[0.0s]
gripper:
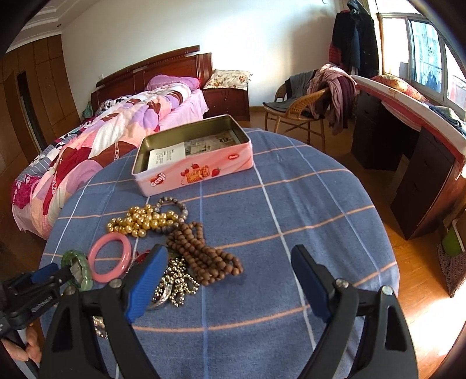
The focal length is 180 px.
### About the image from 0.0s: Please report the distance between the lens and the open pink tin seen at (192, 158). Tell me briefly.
Depth: 25.4 centimeters.

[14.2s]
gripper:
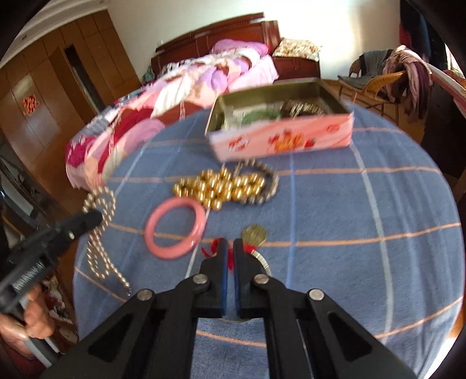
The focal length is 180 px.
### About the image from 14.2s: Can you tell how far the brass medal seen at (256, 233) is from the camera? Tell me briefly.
The depth is 16.4 centimeters.

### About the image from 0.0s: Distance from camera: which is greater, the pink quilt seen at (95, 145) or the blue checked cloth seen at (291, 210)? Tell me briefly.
the pink quilt

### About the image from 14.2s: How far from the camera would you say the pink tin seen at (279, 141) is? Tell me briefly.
Looks like 20.8 centimeters.

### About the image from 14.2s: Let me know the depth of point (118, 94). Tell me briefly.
Roughly 239.6 centimeters from the viewpoint.

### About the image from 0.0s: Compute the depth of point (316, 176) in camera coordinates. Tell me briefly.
25.3 centimeters, roughly.

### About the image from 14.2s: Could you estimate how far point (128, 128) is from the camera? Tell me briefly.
73.4 centimeters, roughly.

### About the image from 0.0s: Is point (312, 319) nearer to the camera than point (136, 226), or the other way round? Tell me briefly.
Point (312, 319).

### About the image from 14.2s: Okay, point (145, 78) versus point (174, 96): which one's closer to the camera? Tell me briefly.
That would be point (174, 96).

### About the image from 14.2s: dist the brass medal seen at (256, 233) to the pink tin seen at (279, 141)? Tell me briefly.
About 12.0 centimeters apart.

